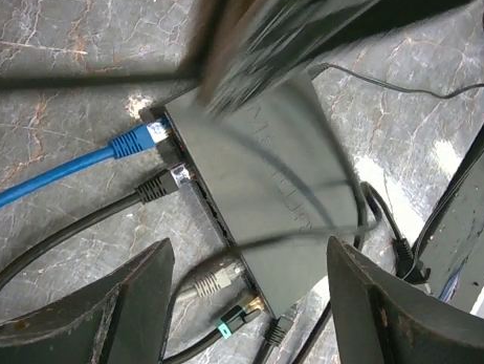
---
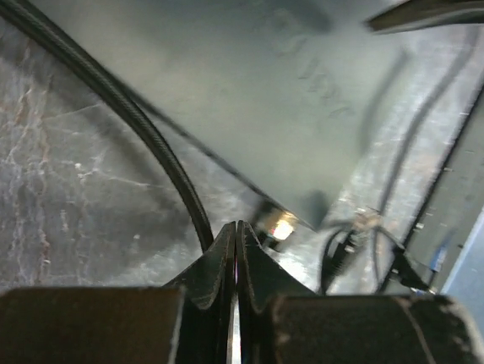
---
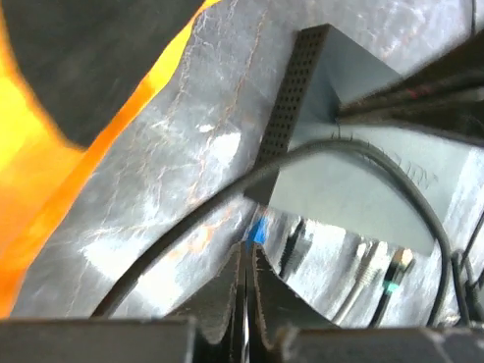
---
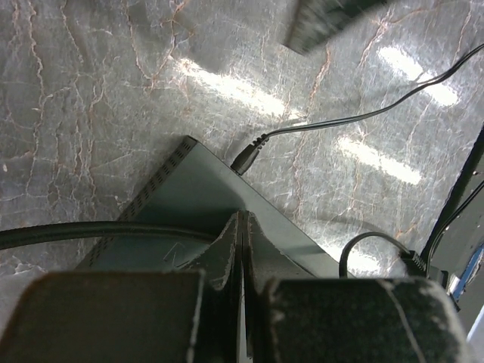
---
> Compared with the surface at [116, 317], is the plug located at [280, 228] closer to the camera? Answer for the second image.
no
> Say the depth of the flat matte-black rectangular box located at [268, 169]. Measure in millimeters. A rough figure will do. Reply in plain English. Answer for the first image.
The picture puts the flat matte-black rectangular box located at [268, 169] at a depth of 262 millimeters.
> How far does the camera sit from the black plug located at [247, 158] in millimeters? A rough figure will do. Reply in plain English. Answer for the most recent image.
Looking through the camera, the black plug located at [247, 158] is about 156 millimeters away.
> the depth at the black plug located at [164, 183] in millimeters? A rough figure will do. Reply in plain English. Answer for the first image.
Along the camera's viewing axis, the black plug located at [164, 183] is 237 millimeters out.
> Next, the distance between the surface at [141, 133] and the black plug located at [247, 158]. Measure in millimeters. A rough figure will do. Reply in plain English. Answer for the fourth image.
In the real scene, the surface at [141, 133] and the black plug located at [247, 158] are separated by 55 millimeters, point to point.
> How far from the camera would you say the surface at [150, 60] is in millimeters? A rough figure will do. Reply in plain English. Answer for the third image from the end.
From where the picture was taken, the surface at [150, 60] is about 96 millimeters away.
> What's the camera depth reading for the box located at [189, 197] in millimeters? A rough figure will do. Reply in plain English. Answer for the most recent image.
The picture puts the box located at [189, 197] at a depth of 140 millimeters.
